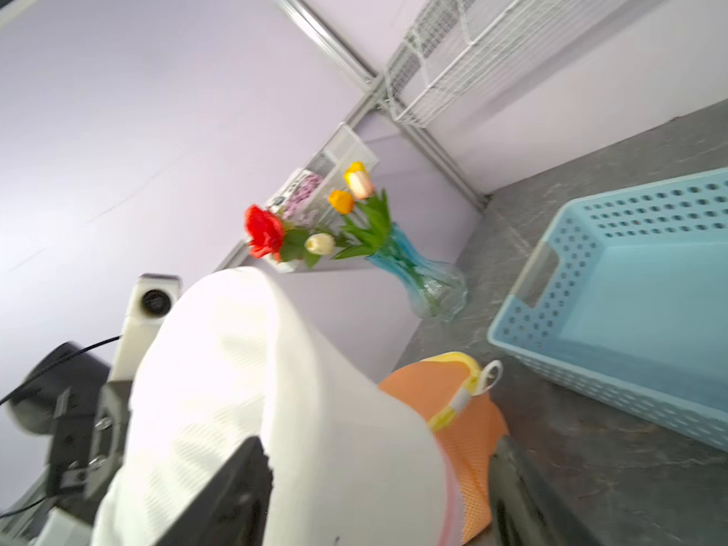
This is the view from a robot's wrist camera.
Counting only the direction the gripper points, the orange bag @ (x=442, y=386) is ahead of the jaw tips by 0.26 m.
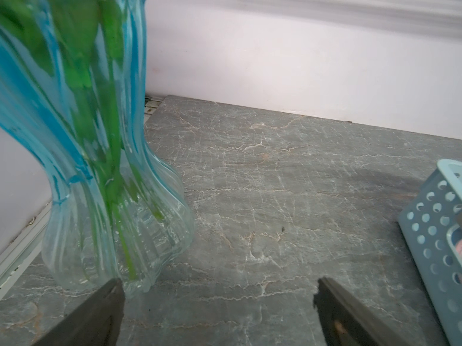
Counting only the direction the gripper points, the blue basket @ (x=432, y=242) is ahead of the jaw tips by 0.08 m.
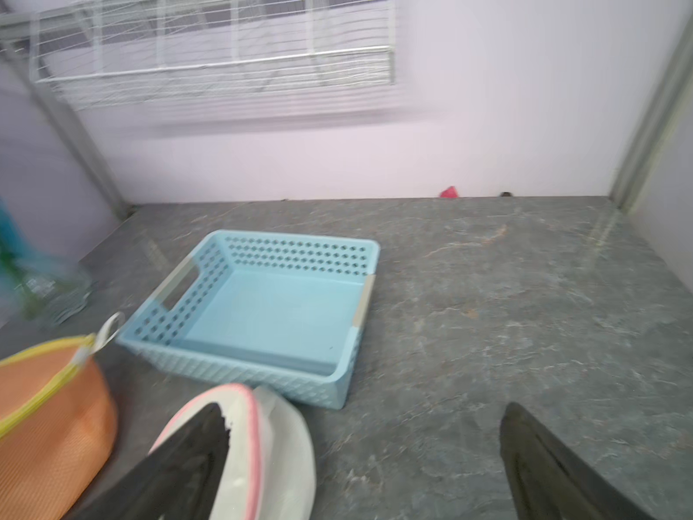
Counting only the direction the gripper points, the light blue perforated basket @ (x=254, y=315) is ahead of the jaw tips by 0.32 m.
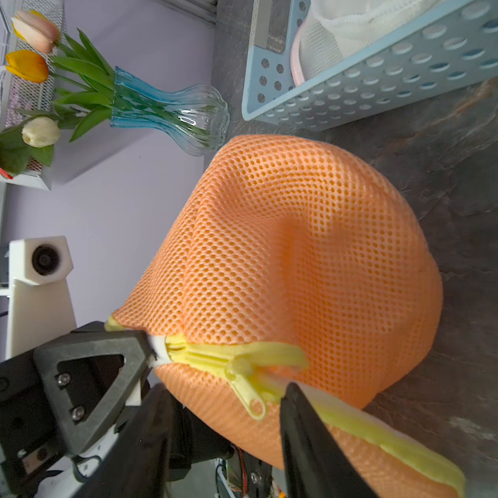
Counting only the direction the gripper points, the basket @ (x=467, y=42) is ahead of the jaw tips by 0.09 m.
